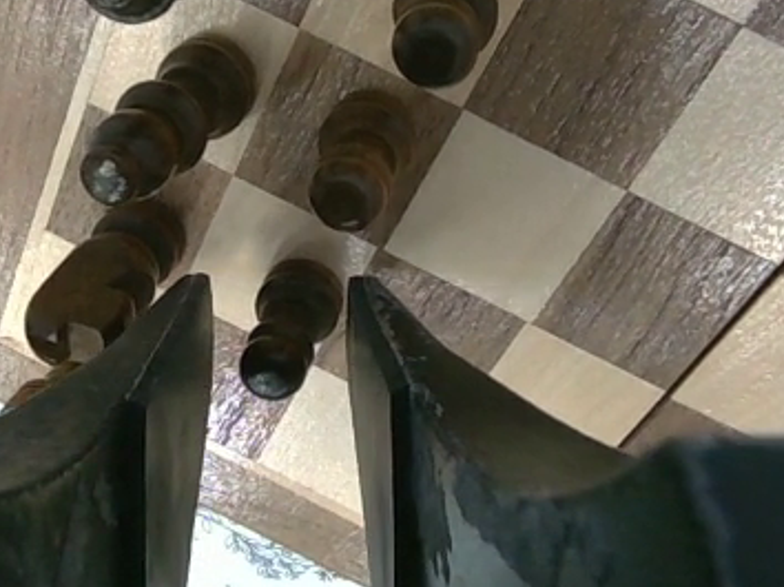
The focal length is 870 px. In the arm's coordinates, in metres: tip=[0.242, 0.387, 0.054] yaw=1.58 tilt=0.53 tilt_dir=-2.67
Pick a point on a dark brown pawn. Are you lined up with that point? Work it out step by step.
Dark brown pawn: pixel (302, 295)
Going straight down, the gripper lands at: (273, 301)
Offset right in the image ≈ 0.004 m
Offset up in the image ≈ -0.002 m
Image right, in the arm's axes = (cos(yaw), sin(yaw)) = (cos(1.58), sin(1.58)) = (-0.009, 1.000)
Image up, in the arm's axes = (-sin(yaw), cos(yaw)) = (-1.000, -0.009)
Move = offset right * image right + offset up * image up = 0.004 * (-0.009, 1.000) + (-0.002) * (-1.000, -0.009) = (0.002, 0.004) m
Target = tip + move = (0.242, 0.387) + (0.002, 0.004) = (0.244, 0.391) m
Length of the move = sqrt(0.002^2 + 0.004^2) = 0.004 m
Lined up (within 0.02 m)? 0.004 < 0.02, so yes
